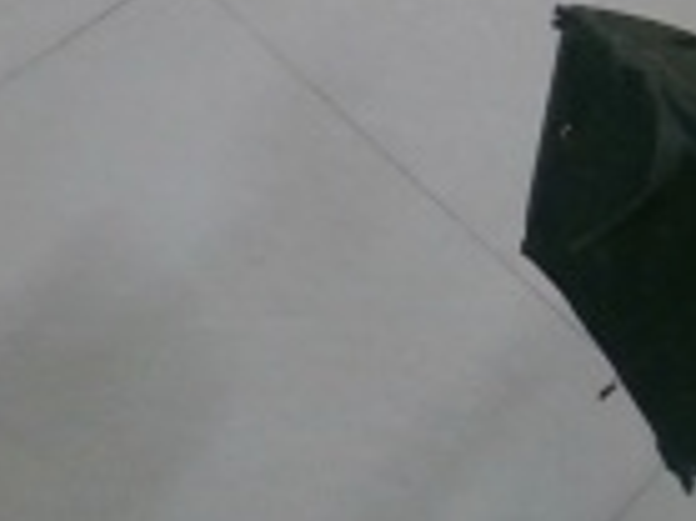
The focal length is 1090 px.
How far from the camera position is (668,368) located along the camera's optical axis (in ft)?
0.331

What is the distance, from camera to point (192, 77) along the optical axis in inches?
5.96

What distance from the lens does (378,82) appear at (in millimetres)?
158

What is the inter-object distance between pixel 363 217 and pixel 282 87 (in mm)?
22

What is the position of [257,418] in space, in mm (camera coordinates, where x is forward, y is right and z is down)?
(133, -11, 19)

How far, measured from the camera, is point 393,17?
0.163 m

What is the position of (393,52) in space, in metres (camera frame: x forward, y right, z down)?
(0.160, 0.006, -0.030)

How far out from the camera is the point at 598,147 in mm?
108

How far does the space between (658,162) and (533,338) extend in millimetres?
52

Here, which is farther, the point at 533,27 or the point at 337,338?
the point at 533,27

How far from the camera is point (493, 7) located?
0.550 ft

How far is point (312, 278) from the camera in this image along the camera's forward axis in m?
0.143

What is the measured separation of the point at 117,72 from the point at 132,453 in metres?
0.054

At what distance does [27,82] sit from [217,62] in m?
0.027

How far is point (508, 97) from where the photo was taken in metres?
0.161

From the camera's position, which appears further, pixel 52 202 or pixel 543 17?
pixel 543 17

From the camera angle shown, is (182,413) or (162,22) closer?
(182,413)

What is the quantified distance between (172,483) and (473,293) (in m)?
0.046

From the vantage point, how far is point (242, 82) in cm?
15.3

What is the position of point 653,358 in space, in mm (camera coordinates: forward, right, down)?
(104, 26, 8)

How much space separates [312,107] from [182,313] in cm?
3.6
